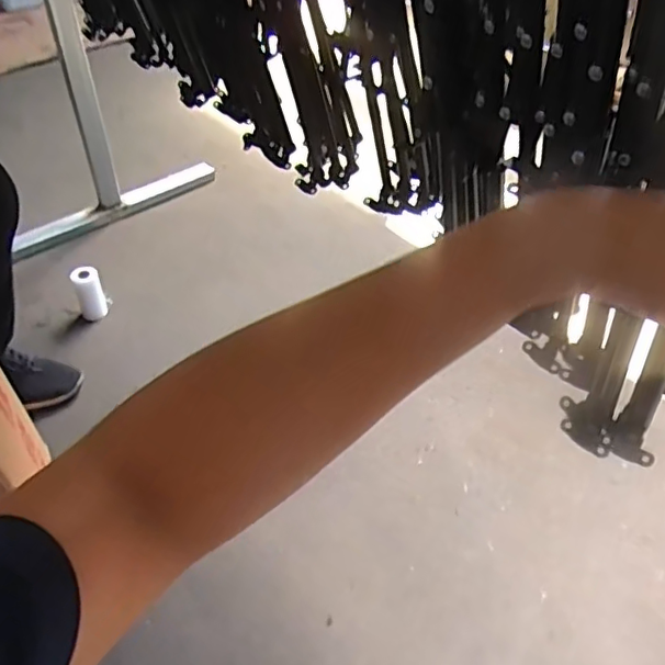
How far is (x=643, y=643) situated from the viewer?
0.873 meters

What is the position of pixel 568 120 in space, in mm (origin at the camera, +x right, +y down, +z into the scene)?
(127, -114, 344)

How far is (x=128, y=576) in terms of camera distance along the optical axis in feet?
0.751

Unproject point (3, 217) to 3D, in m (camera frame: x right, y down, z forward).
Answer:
(-0.474, -0.165, 0.923)

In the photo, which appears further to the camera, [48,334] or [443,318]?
[48,334]

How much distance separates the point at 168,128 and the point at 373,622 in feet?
4.156

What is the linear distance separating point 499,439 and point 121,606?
3.202ft

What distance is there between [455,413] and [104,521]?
97.5cm

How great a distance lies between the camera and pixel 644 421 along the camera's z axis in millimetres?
411

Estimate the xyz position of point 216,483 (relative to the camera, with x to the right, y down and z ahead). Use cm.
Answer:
(-4.6, 6.0, 25.4)

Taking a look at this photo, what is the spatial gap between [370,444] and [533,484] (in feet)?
0.938

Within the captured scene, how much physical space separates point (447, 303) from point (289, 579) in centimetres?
74.4

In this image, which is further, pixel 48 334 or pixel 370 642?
pixel 48 334

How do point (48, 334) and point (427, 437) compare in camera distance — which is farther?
point (48, 334)

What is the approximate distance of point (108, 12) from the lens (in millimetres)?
935

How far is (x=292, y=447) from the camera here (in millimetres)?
264

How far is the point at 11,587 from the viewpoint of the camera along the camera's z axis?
0.199 metres

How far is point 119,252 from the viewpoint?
146.3cm

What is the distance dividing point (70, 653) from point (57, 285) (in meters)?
1.321

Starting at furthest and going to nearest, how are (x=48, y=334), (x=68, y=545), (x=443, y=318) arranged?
1. (x=48, y=334)
2. (x=443, y=318)
3. (x=68, y=545)

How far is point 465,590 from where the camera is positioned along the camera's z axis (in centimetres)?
91.3

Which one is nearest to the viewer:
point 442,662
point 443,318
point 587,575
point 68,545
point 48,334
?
point 68,545

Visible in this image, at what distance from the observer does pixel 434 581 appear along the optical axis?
3.010 feet
